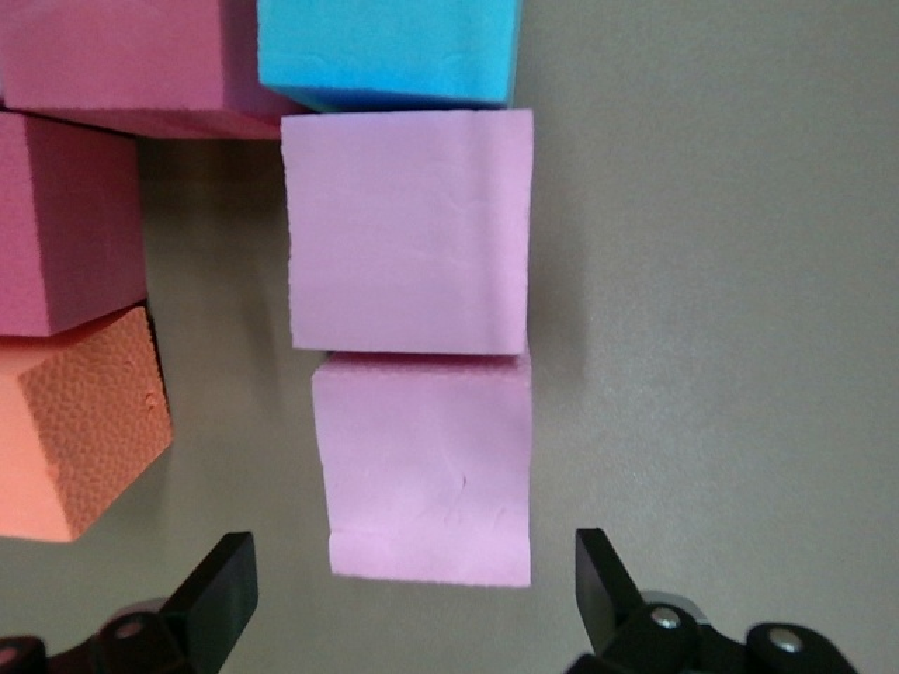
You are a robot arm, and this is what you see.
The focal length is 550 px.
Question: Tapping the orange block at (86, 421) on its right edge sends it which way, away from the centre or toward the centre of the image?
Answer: Away from the centre

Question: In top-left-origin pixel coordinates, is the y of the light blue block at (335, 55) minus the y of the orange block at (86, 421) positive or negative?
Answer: Negative

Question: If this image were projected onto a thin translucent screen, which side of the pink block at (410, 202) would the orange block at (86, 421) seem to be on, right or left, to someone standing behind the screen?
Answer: Right

